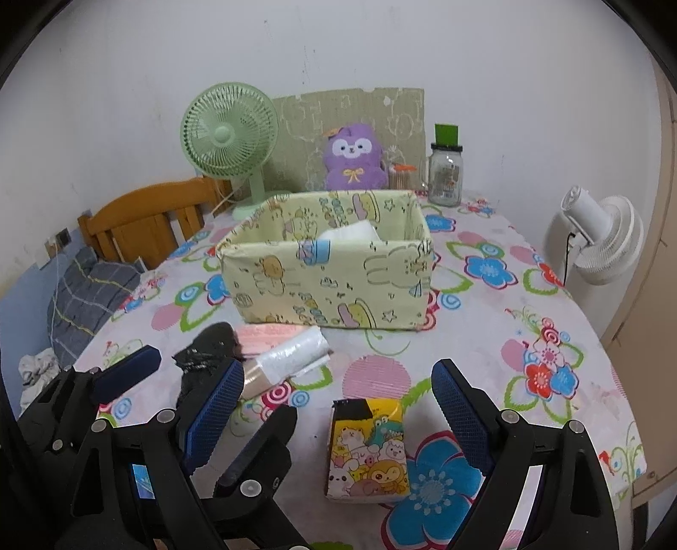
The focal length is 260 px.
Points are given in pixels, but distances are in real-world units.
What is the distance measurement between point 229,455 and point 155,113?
0.95m

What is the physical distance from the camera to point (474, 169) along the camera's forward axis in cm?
60.5

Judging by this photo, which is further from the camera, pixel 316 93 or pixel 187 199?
pixel 187 199

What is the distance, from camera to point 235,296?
0.830ft

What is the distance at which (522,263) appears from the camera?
331 mm

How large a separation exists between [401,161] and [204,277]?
1.793 feet

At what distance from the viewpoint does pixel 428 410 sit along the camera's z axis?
17.6 cm

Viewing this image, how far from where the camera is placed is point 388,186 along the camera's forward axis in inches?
23.55

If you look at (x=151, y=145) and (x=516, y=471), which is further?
(x=151, y=145)

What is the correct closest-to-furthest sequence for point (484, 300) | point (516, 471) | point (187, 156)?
1. point (516, 471)
2. point (484, 300)
3. point (187, 156)

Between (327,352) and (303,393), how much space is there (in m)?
0.05

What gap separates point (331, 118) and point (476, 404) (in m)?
0.69

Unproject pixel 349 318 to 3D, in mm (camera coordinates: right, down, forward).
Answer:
(10, 41, 246)

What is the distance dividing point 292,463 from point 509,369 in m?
0.20

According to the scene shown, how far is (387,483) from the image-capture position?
11.4 cm

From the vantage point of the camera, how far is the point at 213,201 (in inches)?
28.02

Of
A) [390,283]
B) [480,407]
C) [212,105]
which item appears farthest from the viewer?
[212,105]

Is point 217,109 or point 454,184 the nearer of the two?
point 217,109

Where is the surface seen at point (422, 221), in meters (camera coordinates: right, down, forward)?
(0.077, -0.050, 0.231)

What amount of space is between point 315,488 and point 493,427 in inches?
5.35

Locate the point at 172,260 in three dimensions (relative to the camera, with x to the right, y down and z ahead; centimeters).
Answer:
(-33.4, -3.4, 45.4)

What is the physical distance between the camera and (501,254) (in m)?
0.36

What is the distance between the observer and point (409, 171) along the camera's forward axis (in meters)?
0.56
